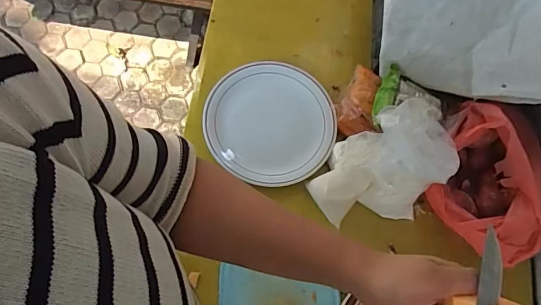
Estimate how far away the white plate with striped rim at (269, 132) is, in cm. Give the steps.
Endpoints: (202, 124), (337, 124)
True span ≈ 23.3 cm
Span in the image = 337 − 202 = 135 px
Focal length ≈ 430 px
Distance = focal length × true span ÷ span in the image = 430 × 23.3 ÷ 135 = 74.2 cm
